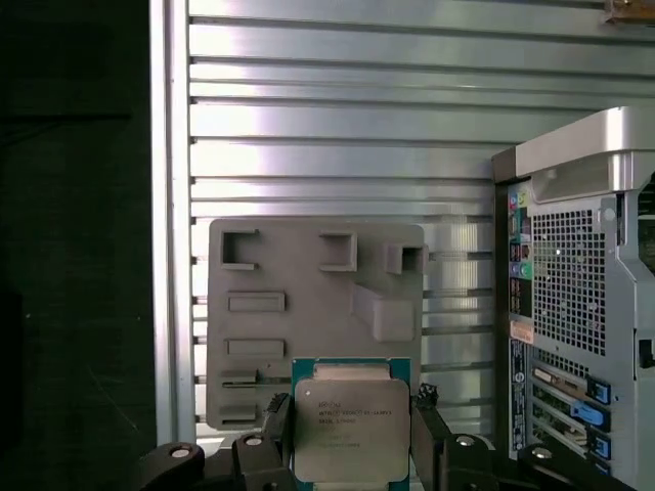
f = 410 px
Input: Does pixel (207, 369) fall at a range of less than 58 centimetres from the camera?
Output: yes
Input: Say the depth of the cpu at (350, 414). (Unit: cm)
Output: 15.0
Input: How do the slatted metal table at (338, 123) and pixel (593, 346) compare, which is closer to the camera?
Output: pixel (593, 346)
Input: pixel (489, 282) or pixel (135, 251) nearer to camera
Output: pixel (489, 282)
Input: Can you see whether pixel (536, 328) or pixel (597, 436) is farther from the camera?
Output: pixel (536, 328)
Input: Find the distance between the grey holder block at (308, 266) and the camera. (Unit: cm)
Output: 40.9
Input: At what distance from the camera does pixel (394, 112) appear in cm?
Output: 42.4
